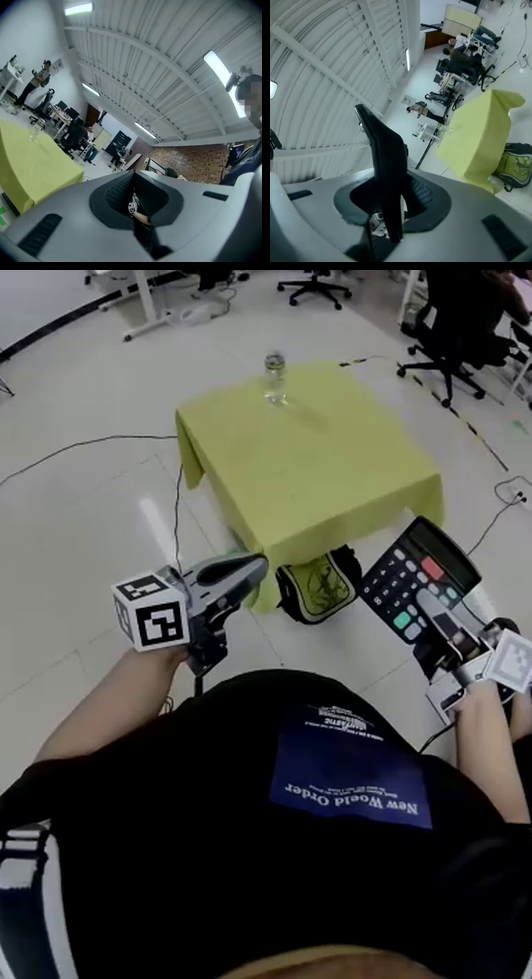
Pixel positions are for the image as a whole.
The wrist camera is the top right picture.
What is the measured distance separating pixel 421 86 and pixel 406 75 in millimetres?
1246

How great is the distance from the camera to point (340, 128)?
98.51 inches

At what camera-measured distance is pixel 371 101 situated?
3.510 metres

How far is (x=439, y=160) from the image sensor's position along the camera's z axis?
295.9 centimetres

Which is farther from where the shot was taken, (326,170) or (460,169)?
(326,170)

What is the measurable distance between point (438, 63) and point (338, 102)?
4206mm

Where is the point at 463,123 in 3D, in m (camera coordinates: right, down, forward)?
(0.656, -0.078, 0.813)

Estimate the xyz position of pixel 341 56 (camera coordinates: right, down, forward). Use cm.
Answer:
(-131.2, -172.1, 130.4)

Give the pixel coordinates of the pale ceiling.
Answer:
(322,52)

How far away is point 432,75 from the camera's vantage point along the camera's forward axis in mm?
4686

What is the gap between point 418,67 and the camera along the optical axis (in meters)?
4.878

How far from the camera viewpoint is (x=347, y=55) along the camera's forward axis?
4.619 ft

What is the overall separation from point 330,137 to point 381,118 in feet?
10.074

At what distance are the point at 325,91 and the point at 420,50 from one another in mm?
6165

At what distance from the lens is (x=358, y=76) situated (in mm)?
2140

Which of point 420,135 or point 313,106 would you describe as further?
point 420,135

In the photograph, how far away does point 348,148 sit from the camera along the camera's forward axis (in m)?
3.237

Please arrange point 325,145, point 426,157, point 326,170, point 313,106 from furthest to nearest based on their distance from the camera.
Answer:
1. point 426,157
2. point 326,170
3. point 325,145
4. point 313,106
